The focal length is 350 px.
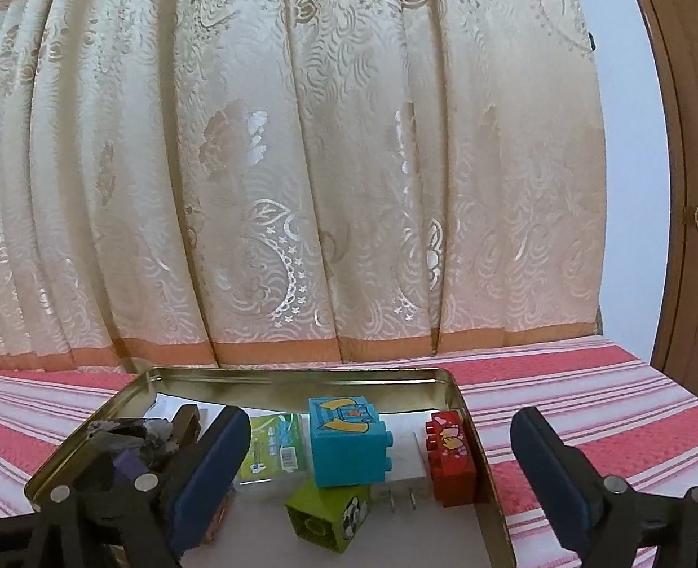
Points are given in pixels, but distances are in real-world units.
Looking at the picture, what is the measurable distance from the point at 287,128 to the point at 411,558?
0.370m

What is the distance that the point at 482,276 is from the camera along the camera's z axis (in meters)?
0.375

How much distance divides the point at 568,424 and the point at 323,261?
0.991 feet

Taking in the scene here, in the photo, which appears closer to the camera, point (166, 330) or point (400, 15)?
point (400, 15)

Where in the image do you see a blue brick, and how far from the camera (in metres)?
[347,445], 0.165 metres

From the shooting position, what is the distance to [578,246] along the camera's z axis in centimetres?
37.1

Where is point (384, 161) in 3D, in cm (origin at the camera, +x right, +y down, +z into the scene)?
(3.5, -12.7, 34.1)

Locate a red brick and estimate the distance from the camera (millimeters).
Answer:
[451,458], 180 millimeters

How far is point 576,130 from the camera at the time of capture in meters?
0.321

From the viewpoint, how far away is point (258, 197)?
1.142ft

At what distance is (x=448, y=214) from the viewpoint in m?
0.352

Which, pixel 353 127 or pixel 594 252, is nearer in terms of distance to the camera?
pixel 353 127

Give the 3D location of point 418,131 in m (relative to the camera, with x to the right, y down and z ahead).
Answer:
(0.070, -0.160, 0.334)

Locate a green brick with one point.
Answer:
(327,514)

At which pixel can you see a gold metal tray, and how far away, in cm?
(494, 516), 12.8 cm

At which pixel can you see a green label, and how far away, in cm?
(274, 445), 21.5 cm

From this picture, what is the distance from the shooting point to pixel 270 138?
1.084 ft

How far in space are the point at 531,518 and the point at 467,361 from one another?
9.23 inches

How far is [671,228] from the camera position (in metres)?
0.436

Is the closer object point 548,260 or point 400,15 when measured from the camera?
point 400,15

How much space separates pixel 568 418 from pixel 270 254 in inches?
13.33

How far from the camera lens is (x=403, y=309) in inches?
15.40
